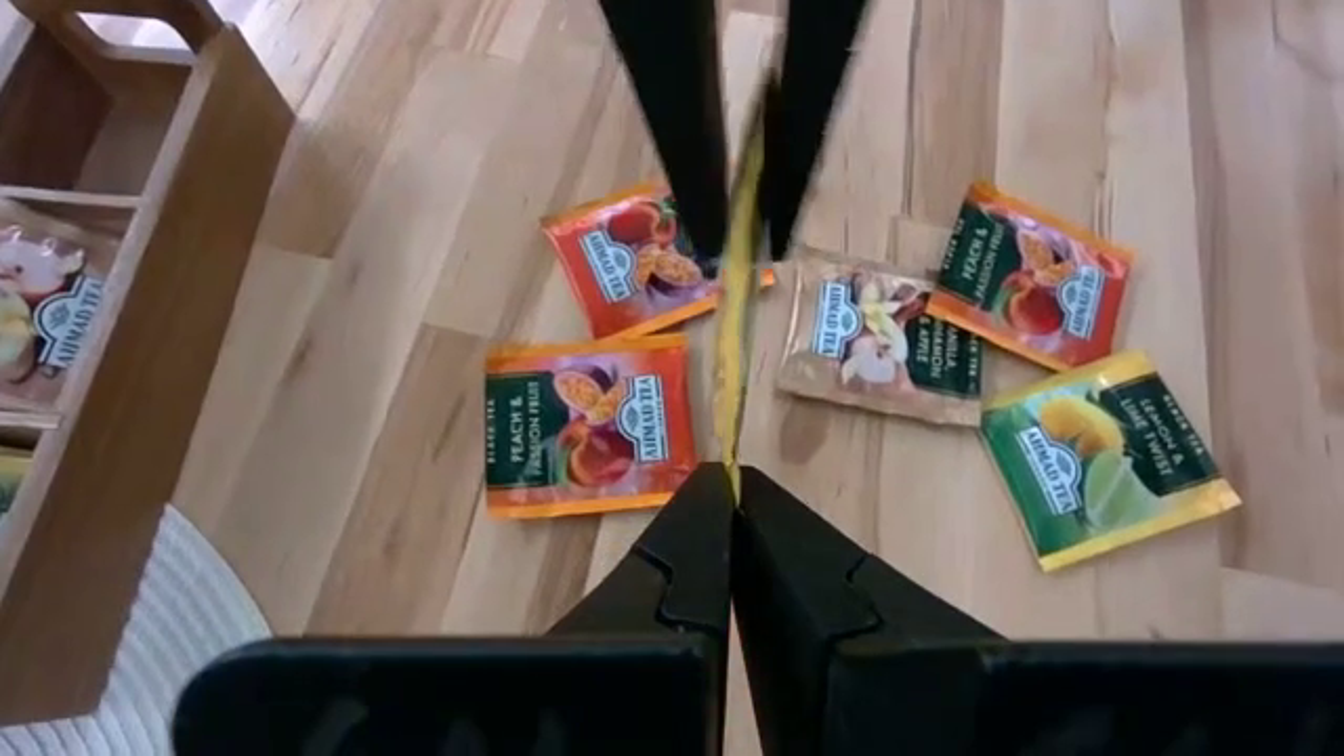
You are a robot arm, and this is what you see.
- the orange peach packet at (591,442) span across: 7.4cm
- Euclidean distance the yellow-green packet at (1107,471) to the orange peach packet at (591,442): 18.8cm
